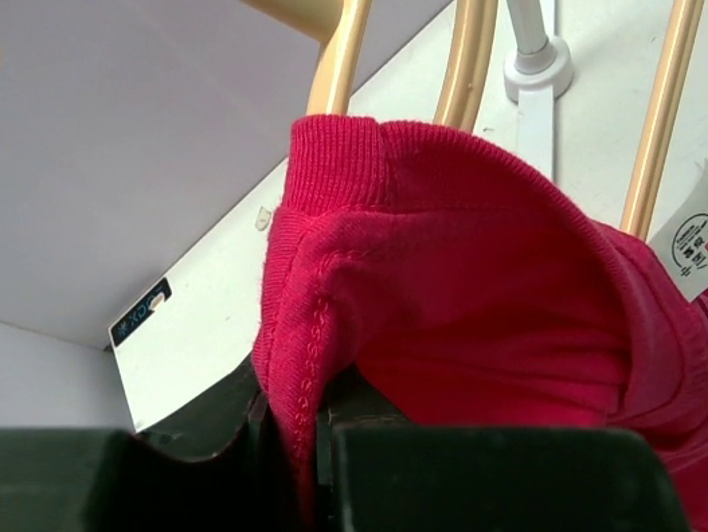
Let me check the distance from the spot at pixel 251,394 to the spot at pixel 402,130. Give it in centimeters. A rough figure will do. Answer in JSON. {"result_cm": 5}
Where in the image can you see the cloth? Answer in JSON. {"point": [337, 169]}
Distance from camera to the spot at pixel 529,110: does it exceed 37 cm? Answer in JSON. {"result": true}
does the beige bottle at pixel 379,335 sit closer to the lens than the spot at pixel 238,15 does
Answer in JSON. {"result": null}
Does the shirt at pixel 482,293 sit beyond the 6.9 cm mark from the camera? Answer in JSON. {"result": true}
